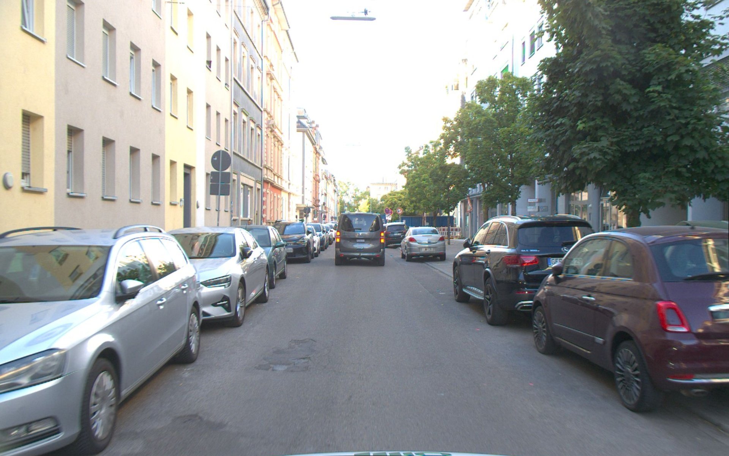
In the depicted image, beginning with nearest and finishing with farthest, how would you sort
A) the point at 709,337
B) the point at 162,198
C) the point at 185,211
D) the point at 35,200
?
the point at 709,337 → the point at 35,200 → the point at 162,198 → the point at 185,211

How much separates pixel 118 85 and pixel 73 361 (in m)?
13.3

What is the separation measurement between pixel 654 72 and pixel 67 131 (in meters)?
12.1

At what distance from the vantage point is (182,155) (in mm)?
21648

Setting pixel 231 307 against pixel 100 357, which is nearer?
pixel 100 357

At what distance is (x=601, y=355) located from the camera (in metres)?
6.07

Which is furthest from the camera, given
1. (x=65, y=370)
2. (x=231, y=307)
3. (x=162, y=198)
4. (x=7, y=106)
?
(x=162, y=198)

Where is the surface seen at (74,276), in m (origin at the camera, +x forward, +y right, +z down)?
(6.65, -3.21, 0.54)

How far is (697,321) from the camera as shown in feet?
16.0

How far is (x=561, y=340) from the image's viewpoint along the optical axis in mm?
7245

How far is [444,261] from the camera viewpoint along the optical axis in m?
25.8

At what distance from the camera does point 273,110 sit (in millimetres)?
47315

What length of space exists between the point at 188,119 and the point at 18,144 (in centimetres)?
1200

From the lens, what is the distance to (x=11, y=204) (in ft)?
35.7

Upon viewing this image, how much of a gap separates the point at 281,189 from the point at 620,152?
135ft

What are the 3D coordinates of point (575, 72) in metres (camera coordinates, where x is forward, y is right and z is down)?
(12.35, 4.13, -2.92)

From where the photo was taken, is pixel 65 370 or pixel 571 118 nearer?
pixel 65 370

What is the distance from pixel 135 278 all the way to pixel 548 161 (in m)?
11.8

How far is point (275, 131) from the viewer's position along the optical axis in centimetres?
4352

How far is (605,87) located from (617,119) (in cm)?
74

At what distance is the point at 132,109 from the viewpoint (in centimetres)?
1674

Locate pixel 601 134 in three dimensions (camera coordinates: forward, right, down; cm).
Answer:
(1239, 467, -173)

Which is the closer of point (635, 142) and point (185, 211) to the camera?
point (635, 142)
